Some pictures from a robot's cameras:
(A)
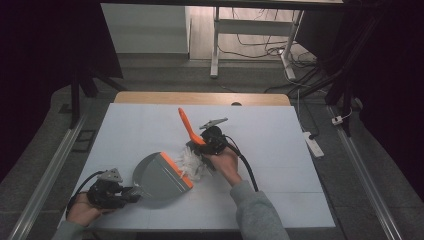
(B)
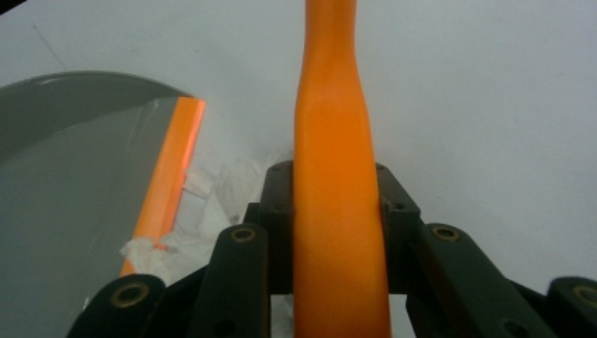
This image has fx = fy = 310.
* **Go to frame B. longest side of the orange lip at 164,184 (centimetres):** 9.1
